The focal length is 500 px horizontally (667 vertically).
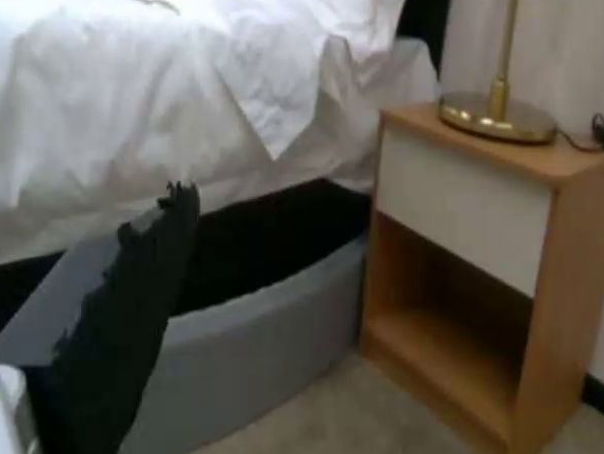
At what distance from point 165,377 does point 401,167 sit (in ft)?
1.66

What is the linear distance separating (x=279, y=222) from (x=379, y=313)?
30.8 centimetres

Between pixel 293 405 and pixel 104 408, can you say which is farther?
pixel 293 405

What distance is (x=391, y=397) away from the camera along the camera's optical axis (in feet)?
3.32

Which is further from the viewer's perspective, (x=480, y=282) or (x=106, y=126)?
(x=480, y=282)

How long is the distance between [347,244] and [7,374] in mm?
1016

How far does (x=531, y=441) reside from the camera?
874 millimetres

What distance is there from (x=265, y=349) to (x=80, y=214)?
14.12 inches

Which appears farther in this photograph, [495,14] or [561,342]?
[495,14]

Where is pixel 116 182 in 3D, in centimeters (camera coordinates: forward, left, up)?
(72.8, 25.8, 4.8)

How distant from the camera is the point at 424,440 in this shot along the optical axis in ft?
3.02

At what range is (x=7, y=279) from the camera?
70.5cm

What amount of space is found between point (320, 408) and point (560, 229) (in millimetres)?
517

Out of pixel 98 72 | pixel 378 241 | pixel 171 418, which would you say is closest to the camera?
pixel 98 72

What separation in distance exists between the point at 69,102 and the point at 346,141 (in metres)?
0.45

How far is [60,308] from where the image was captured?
8.9 cm

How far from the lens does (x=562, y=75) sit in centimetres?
100.4

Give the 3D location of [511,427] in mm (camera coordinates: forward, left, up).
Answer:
(838, -371, -267)

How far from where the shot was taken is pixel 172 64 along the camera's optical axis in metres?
0.76

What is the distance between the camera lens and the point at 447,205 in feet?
2.87

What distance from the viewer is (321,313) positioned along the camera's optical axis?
3.306 feet

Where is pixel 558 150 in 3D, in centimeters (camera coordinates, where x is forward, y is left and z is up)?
(82.7, -46.0, 10.2)

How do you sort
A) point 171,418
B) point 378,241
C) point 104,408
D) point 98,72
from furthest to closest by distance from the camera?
1. point 378,241
2. point 171,418
3. point 98,72
4. point 104,408
